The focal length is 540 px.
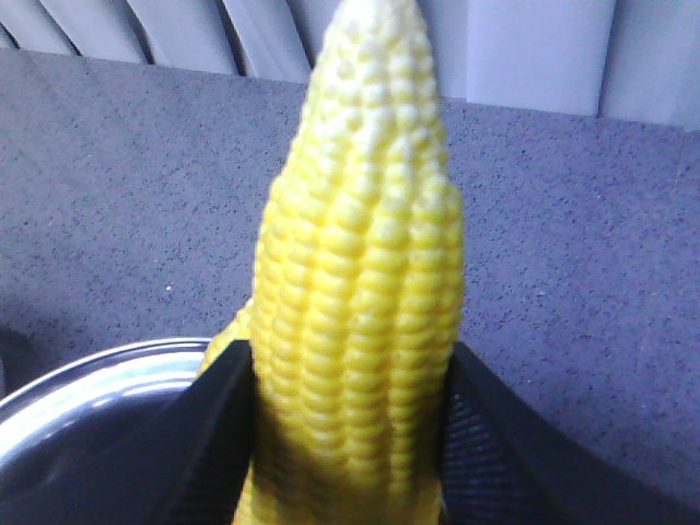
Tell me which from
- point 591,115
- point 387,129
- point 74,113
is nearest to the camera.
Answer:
point 387,129

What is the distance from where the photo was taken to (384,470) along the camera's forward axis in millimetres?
71

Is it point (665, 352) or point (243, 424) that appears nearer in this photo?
point (243, 424)

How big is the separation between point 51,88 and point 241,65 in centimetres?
24.9

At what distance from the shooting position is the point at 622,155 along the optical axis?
402 mm

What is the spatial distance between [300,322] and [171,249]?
38.1 centimetres

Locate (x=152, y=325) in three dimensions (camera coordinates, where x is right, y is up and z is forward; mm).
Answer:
(-147, -58, 404)

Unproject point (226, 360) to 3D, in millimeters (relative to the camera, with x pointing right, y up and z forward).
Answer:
(-24, -22, 104)

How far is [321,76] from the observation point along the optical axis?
0.299 ft

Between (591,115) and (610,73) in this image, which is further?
(591,115)

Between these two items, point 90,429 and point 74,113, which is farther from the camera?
point 74,113

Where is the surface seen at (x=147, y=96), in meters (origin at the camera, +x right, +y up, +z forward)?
(-0.220, 0.164, 0.590)

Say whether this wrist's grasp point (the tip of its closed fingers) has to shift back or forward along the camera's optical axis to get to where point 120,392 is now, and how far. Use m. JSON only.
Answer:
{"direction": "forward", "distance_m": 0.104}

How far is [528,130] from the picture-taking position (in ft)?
1.429

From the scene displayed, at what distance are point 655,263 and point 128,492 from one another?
14.11 inches

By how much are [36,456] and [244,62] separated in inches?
17.46

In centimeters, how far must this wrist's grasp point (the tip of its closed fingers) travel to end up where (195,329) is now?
29.7

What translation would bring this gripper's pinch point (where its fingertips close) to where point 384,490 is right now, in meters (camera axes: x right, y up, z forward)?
(0.006, -0.015, -0.019)

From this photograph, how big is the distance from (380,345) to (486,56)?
1.239 ft

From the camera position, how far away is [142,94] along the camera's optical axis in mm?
595

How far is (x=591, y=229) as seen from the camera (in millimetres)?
372

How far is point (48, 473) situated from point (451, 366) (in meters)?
0.199

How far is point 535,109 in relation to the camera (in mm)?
442

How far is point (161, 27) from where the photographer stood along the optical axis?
57.4 cm

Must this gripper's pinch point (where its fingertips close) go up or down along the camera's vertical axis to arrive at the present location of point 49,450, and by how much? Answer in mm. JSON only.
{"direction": "down", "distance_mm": 53}

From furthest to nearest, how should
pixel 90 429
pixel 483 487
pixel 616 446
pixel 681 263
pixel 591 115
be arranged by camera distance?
pixel 591 115
pixel 681 263
pixel 616 446
pixel 90 429
pixel 483 487

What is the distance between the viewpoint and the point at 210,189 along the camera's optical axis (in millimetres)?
481
